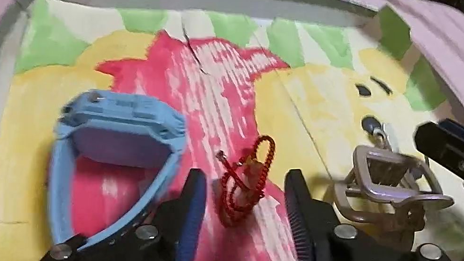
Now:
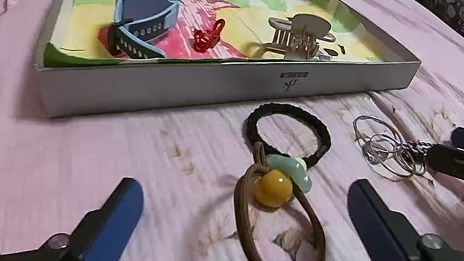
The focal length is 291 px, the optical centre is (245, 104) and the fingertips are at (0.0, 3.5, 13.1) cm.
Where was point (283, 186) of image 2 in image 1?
out of view
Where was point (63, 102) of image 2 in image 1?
out of view
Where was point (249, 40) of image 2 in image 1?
[312, 169]
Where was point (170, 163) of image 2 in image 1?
out of view
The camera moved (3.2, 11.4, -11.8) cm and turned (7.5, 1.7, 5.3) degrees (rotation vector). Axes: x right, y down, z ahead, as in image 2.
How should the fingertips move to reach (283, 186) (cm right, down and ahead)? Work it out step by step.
Match in image 1: out of view, so can't triangulate
Depth ~ 12.3 cm
Right of the camera ~ 1.7 cm
Down from the camera ~ 3.6 cm
From the fingertips = (right, down, depth) - fingertips = (1.7, 3.6, 12.3) - (0.0, 3.5, 13.1) = (1.7, 0.1, -0.8) cm
Would the fingertips close on that exact spot? yes
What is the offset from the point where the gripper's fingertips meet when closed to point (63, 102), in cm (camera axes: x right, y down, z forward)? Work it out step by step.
Match in image 1: out of view, so can't triangulate
Depth ~ 14.0 cm
Right of the camera ~ -10.1 cm
Down from the camera ~ -0.1 cm
From the fingertips = (right, down, depth) - fingertips = (-10.1, -0.1, 14.0) - (0.0, 3.5, 13.1) = (-10.1, -3.6, 0.9) cm
Would the fingertips close on that exact spot? no
